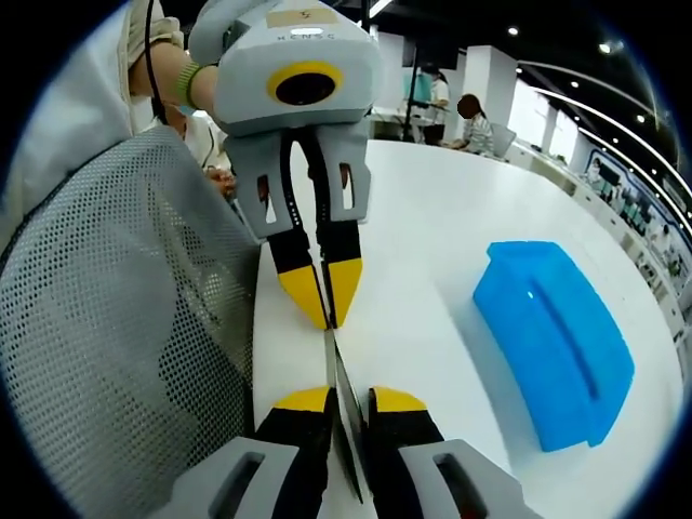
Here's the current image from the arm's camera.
In terms of distance to the camera, between the spot at pixel (382, 393) and the spot at pixel (483, 190) the larger belongs to the spot at pixel (483, 190).
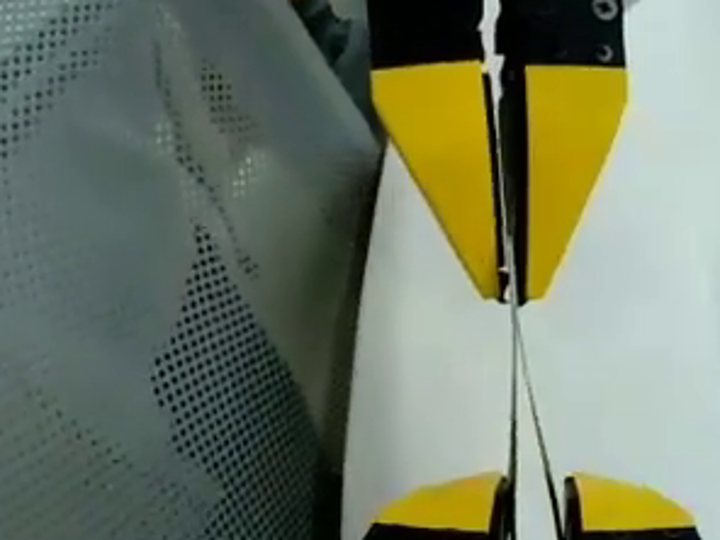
In terms of distance to the camera, between the spot at pixel (186, 110) and the spot at pixel (280, 288) the larger belongs to the spot at pixel (280, 288).
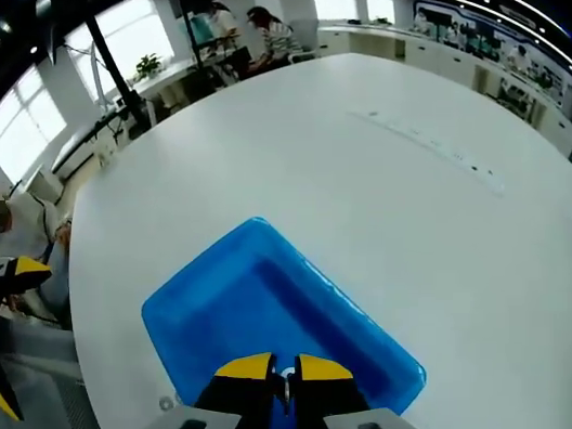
In terms of distance to the camera, between the spot at pixel (108, 229) and the container at pixel (194, 293) the larger belongs to the spot at pixel (108, 229).
